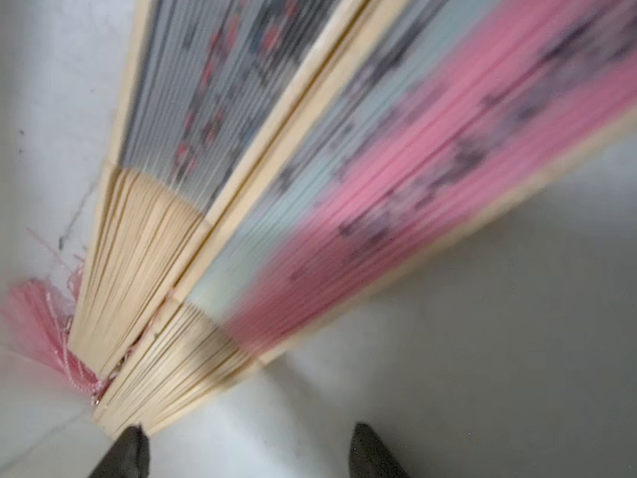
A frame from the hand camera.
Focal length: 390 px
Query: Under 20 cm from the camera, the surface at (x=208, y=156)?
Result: Yep
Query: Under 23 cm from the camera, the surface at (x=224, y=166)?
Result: Yep
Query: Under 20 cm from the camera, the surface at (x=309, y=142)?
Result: Yep
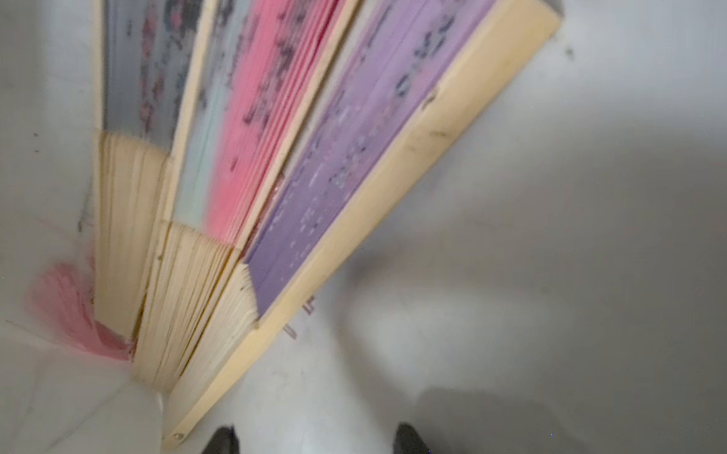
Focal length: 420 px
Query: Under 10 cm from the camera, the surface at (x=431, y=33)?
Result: Yep
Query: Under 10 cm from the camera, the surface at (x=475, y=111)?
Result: Yep
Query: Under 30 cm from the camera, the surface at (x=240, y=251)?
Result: Yep
